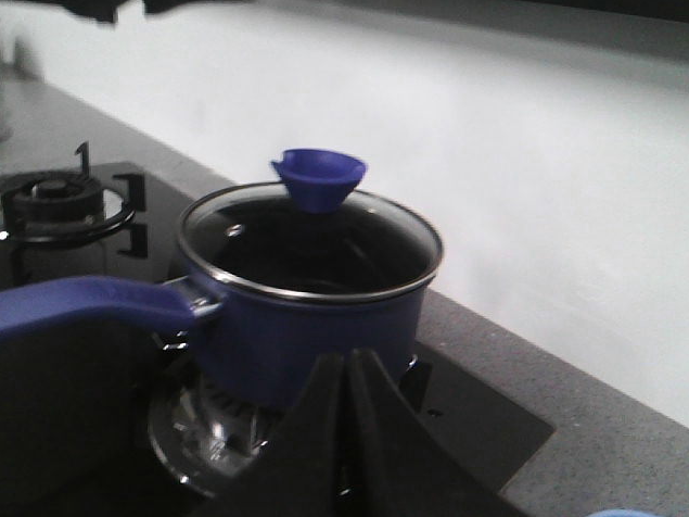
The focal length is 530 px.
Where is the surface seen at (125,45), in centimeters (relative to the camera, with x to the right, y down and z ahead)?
(-40.7, -39.7, 99.2)

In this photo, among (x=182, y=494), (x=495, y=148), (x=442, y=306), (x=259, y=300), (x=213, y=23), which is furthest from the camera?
(x=213, y=23)

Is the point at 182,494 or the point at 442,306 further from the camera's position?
the point at 442,306

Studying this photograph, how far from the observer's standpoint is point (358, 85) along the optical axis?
62.7 centimetres

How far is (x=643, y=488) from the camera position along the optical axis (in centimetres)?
39.9

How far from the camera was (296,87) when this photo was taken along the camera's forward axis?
2.305 ft

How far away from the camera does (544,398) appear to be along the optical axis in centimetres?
47.3

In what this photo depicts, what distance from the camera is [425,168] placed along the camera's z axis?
1.931 feet

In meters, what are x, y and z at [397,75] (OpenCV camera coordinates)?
(0.059, -0.202, 0.584)

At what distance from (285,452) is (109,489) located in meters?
0.32

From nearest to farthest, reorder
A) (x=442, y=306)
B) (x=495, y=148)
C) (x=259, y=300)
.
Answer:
(x=259, y=300)
(x=495, y=148)
(x=442, y=306)

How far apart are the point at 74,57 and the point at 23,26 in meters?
0.30

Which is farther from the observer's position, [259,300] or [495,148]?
[495,148]

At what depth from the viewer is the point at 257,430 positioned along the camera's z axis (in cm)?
31.7

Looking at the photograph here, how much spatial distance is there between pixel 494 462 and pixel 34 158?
0.79 meters

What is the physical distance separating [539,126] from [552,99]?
2.6 cm

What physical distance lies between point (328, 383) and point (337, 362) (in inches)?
0.44

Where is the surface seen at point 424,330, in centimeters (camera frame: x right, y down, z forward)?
(8.2, 7.3, 54.1)

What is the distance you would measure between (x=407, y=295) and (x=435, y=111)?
1.038 ft

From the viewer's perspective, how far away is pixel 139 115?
3.360ft

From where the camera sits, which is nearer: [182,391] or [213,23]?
[182,391]

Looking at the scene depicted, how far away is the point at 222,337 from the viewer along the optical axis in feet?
0.97

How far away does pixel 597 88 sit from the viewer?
0.45 meters
